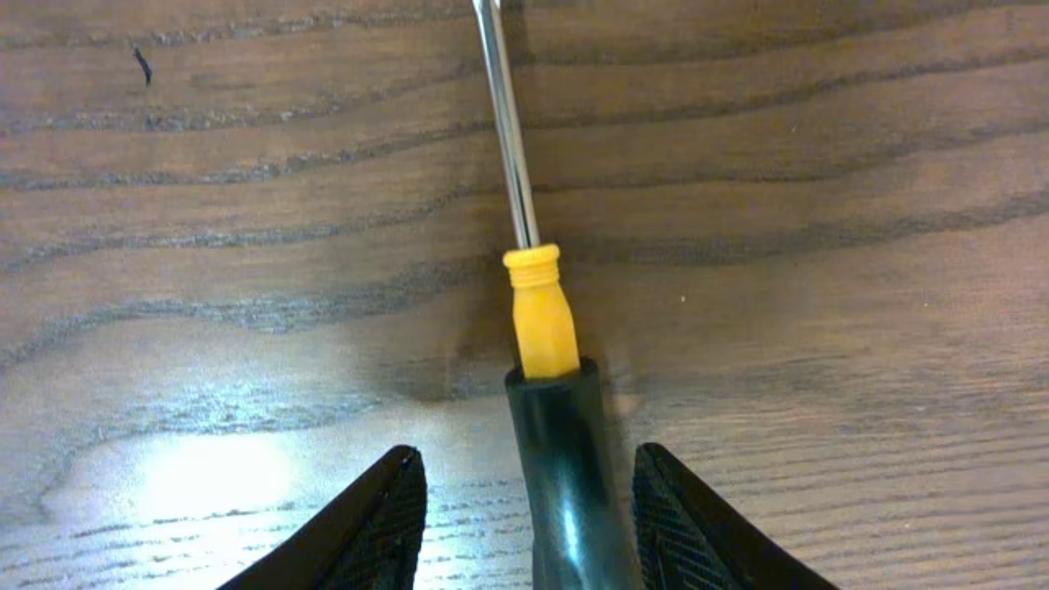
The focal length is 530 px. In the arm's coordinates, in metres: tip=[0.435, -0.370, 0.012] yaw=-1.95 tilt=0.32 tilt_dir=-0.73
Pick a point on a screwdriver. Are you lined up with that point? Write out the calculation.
Screwdriver: at (566, 390)
Spot straight below the gripper: (509, 444)
Error right in the image ~ 0.009 m
Error up in the image ~ 0.016 m
Image right, in the arm's axes = (cos(yaw), sin(yaw)) = (cos(-1.95), sin(-1.95)) = (-0.370, -0.929)
Image up, in the arm's axes = (-sin(yaw), cos(yaw)) = (0.929, -0.370)
Move = error right * image right + error up * image up = 0.009 * (-0.370, -0.929) + 0.016 * (0.929, -0.370) = (0.012, -0.014) m
Goal = tip + move = (0.435, -0.370) + (0.012, -0.014) = (0.447, -0.384) m
Length of the move = sqrt(0.012**2 + (-0.014)**2) = 0.018 m
Lined up (within 0.02 m)? 0.018 < 0.02, so yes
